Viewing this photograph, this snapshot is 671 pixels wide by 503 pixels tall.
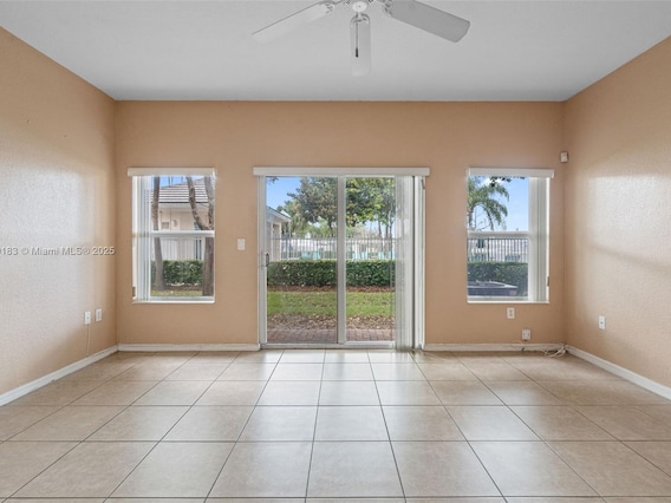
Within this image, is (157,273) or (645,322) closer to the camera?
(645,322)

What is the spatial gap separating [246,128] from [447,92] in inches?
83.8

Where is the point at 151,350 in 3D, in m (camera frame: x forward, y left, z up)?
(4.32, 1.98, -1.06)

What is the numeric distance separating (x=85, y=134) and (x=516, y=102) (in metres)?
4.38

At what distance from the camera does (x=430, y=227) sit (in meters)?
4.29

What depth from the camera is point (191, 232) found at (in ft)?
14.4

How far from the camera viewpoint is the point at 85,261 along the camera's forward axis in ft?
12.5

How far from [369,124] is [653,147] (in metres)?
2.51

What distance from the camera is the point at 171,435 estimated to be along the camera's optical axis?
2418mm

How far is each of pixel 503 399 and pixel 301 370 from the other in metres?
1.71

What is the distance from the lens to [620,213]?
3447 millimetres

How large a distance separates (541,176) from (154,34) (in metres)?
3.87

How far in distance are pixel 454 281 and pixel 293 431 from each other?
254 centimetres

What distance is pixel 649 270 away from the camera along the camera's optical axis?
3.14 m

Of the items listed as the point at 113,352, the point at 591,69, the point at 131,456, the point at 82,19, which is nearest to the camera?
the point at 131,456

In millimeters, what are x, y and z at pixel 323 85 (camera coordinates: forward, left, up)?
(3883, 119, 1618)

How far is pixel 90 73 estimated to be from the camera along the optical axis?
367 centimetres

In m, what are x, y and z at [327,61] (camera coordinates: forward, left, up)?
(3.38, 0.06, 1.61)

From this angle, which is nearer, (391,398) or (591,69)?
(391,398)

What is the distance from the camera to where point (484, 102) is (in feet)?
14.0

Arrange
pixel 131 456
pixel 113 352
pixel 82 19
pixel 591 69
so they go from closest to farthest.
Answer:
pixel 131 456, pixel 82 19, pixel 591 69, pixel 113 352

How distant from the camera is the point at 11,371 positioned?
2.98m

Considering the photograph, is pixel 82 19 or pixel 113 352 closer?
pixel 82 19
